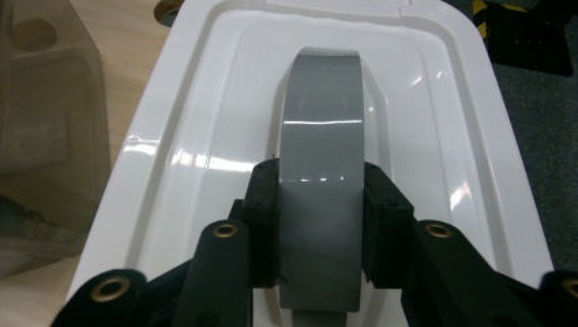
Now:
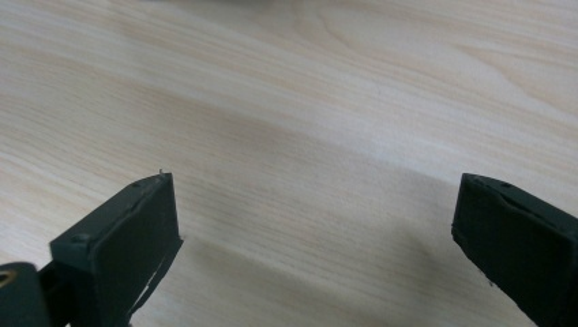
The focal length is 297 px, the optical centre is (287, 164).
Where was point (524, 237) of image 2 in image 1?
on the gripper
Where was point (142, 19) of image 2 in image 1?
out of view
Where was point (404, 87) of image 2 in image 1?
out of view
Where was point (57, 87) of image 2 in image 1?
out of view
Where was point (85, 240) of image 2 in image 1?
on the gripper
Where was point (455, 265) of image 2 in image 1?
out of view
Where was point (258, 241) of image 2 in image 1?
out of view
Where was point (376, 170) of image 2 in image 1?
out of view
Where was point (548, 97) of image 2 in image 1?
out of view
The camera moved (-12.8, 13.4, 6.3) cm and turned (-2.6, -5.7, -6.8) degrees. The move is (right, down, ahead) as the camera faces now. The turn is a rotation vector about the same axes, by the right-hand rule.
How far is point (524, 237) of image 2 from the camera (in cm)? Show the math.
In image 1: it moves with the camera, so can't triangulate
Depth by eye ≈ 6.6 cm
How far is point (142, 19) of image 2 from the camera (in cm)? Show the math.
In image 1: out of view, so can't triangulate
Depth by eye ≈ 14.8 cm
